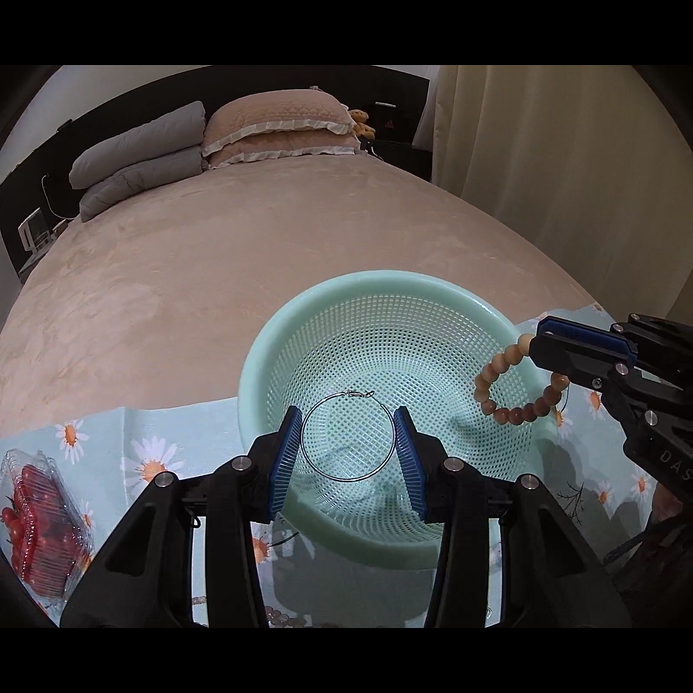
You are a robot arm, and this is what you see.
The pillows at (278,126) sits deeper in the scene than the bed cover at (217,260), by 44.4cm.
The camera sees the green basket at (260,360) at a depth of 15.4cm.
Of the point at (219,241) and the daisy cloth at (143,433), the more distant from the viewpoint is the point at (219,241).
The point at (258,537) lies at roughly 14.4cm from the camera.
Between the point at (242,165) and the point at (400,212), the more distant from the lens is the point at (242,165).
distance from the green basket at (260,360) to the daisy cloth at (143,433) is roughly 13.8cm
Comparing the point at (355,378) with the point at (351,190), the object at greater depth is the point at (351,190).
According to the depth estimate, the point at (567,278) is 45.0cm from the camera.
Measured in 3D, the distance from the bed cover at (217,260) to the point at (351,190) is 39.8cm.
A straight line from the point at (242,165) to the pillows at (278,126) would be 22.7cm long.
